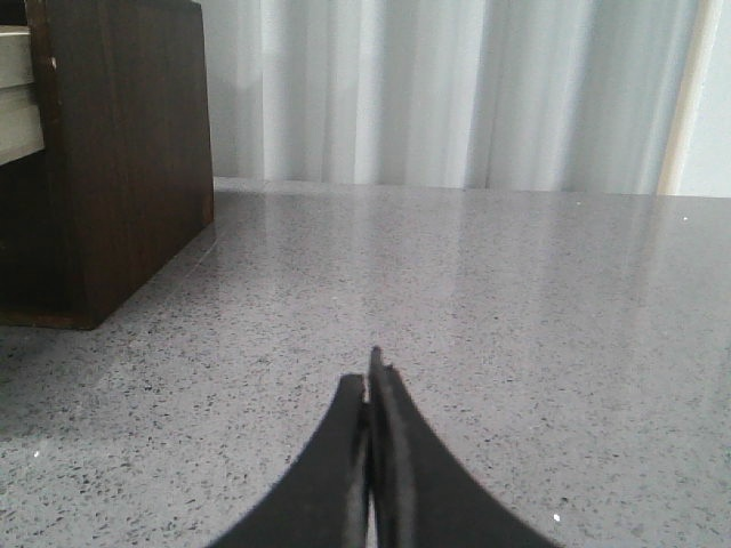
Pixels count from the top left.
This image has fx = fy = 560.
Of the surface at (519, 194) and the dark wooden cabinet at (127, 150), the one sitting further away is the surface at (519, 194).
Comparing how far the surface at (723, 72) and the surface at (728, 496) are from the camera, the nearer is the surface at (728, 496).
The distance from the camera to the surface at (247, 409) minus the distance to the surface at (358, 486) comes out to 0.212 meters.
